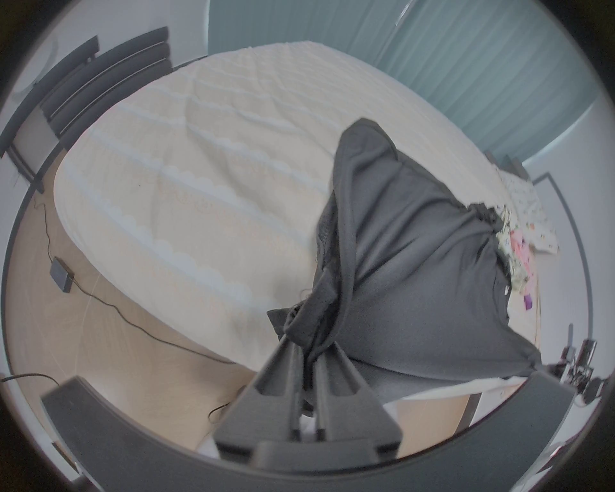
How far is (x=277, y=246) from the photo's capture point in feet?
0.516

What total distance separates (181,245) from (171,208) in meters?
0.044

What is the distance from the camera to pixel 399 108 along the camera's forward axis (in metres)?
0.406

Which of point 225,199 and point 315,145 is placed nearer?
point 225,199

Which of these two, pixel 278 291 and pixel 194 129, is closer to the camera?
pixel 278 291

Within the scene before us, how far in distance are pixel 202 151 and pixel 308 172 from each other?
0.447ft

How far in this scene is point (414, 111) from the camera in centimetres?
46.1

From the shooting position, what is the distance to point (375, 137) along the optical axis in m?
0.215

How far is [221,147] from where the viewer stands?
177 millimetres

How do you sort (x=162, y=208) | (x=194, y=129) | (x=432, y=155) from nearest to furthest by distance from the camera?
(x=162, y=208) < (x=194, y=129) < (x=432, y=155)

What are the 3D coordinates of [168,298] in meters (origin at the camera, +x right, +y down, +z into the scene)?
(-0.120, 0.046, 0.116)

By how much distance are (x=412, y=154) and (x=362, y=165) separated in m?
0.212

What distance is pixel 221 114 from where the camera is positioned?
0.650 feet

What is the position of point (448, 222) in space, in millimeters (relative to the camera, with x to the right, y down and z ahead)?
(231, -38, 219)

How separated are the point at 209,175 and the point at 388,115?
0.462 meters

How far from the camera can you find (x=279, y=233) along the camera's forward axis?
0.530 ft

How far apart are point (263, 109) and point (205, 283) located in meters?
0.273

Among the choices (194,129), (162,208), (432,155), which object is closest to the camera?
(162,208)

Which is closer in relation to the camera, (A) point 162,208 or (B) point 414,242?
(A) point 162,208

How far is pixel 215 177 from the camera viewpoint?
161 mm

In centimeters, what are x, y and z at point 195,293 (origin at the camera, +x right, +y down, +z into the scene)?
(-9.6, 4.1, 12.4)

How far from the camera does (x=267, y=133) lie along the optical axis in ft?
0.663
